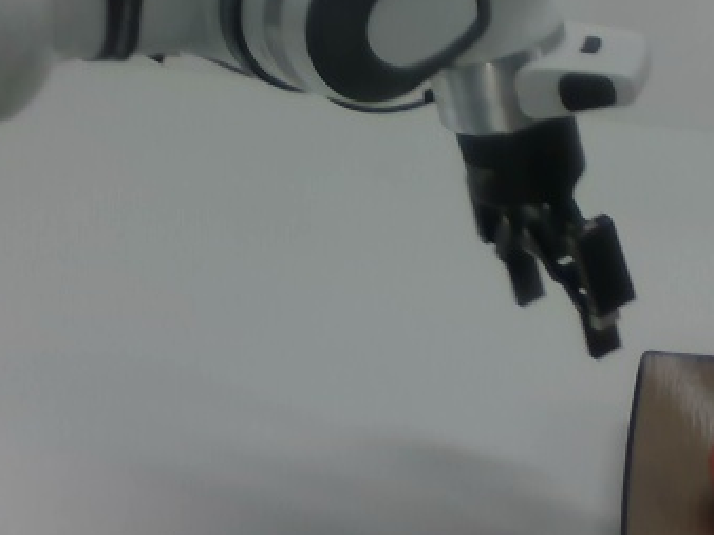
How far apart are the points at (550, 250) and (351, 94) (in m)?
0.191
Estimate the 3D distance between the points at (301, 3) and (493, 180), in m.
0.185
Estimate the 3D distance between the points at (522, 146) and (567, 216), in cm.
5.8
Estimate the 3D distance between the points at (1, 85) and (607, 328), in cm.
41.5
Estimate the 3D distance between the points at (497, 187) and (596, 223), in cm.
6.3
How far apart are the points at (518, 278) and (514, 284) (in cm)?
0.5
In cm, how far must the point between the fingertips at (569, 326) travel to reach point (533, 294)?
4.4
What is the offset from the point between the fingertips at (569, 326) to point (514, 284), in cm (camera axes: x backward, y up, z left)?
-2.7, 2.6, 3.3
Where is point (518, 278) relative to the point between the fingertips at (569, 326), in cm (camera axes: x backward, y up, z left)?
-2.7, 3.0, 3.0
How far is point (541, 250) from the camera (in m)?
0.799
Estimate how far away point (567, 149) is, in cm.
77.7
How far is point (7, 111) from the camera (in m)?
0.588
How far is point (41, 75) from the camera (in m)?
0.600
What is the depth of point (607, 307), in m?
0.772
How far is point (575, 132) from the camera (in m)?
0.786
